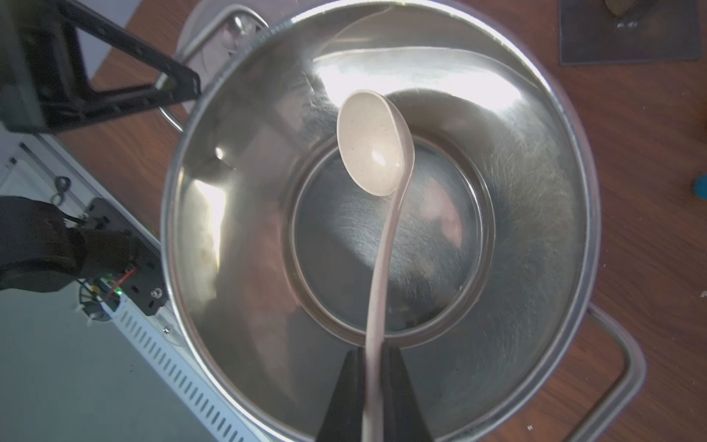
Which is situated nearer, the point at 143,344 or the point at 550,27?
the point at 550,27

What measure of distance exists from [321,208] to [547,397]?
12.42 inches

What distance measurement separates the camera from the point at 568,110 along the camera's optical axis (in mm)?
131

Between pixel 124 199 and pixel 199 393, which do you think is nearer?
pixel 199 393

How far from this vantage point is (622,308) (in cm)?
25.8

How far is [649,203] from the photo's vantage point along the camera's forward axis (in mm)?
262

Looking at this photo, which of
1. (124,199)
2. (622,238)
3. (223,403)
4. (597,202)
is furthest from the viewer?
(124,199)

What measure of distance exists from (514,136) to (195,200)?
0.25 metres

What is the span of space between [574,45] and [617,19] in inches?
1.97

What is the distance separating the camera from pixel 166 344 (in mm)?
362

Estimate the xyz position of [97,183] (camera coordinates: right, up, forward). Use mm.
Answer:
(-454, 62, 426)

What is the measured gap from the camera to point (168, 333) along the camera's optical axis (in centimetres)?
35.9

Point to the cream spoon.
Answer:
(385, 253)

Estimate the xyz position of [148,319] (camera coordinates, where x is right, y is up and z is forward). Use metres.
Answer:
(-0.319, -0.138, 0.372)

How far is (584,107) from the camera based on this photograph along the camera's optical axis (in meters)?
0.28

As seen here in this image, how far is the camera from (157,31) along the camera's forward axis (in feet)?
1.44

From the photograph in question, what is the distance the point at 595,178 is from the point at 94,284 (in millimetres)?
595

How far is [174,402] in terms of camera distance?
34.9cm
